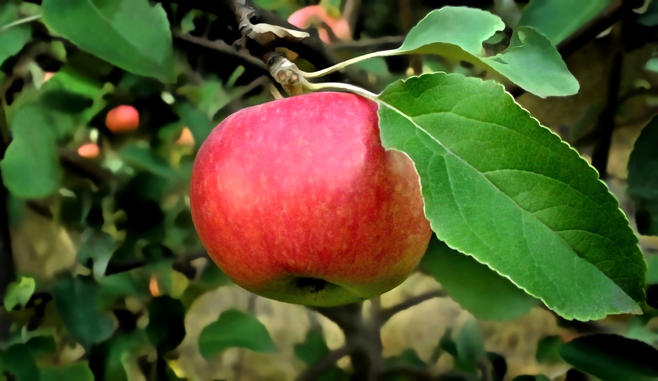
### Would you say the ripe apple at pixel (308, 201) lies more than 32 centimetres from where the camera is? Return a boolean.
False

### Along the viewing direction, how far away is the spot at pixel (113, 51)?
About 23.8 centimetres.

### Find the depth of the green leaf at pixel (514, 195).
About 17.9 centimetres.

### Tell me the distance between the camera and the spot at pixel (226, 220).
About 20.7 centimetres.

